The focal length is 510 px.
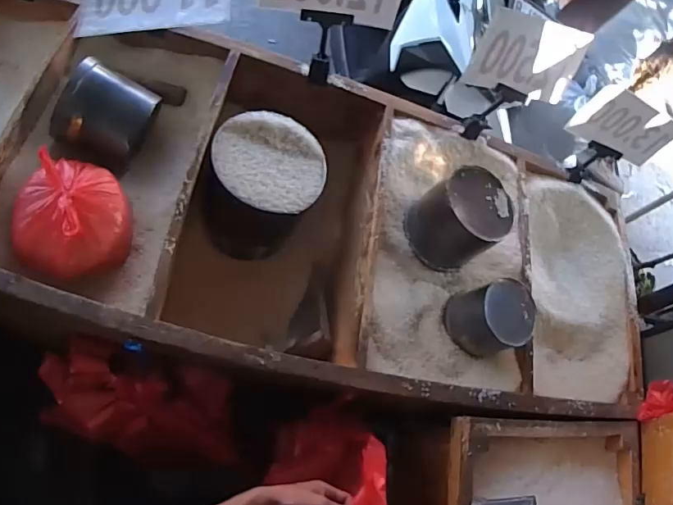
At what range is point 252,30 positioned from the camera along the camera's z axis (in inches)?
72.42

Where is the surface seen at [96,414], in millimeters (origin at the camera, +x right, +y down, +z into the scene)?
(-375, 253, 692)

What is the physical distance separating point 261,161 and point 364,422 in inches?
17.90

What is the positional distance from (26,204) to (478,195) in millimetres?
673

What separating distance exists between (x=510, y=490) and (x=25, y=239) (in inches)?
31.51

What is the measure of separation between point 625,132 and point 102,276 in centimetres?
93.7

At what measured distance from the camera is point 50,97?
727mm

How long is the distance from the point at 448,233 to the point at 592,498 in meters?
0.541

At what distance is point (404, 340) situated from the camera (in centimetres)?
74.1

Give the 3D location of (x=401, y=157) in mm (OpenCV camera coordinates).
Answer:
(111, -164, 855)

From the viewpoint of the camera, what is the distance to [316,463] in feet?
2.533

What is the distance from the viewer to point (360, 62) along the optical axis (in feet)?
5.181

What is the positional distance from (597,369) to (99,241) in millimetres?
880

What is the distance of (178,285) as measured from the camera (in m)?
0.836

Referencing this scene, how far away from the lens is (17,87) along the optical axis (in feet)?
2.344

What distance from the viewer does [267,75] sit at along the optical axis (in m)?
0.888

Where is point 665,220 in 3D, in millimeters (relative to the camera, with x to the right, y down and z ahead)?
(1872, -157, 2432)

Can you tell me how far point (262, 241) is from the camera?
88.8 cm
